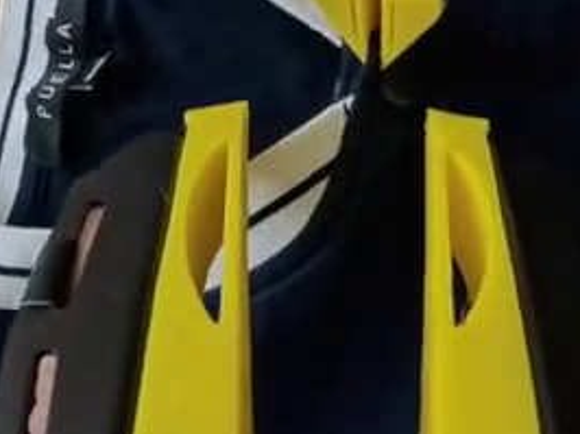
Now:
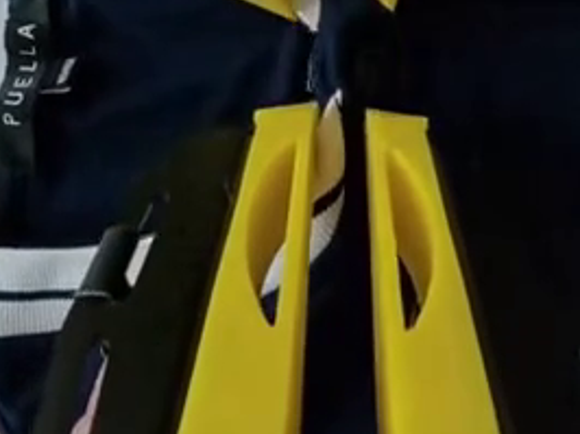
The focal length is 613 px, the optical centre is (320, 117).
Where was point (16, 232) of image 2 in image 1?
[36, 217]
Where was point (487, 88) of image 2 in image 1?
[509, 128]
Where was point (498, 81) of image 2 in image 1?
[520, 122]
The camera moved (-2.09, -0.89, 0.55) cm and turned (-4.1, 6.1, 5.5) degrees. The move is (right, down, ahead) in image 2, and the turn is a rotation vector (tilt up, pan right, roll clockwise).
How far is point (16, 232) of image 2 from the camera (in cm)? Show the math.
Same point in image 1: (36, 217)
Lens distortion: too large to triangulate
Estimated depth ≈ 28.3 cm
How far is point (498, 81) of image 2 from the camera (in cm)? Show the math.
Same point in image 1: (520, 122)
Lens distortion: too large to triangulate
Estimated depth ≈ 28.6 cm
